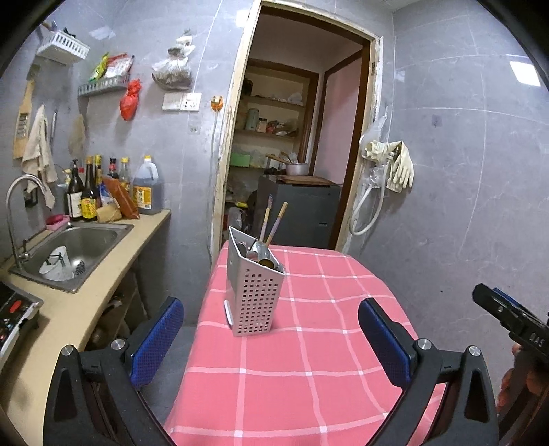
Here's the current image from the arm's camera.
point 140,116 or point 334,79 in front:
point 140,116
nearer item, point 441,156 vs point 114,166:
point 441,156
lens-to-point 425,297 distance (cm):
69.1
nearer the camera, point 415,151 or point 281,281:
point 281,281
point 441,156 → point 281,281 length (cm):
85.4
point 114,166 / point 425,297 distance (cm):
146.8
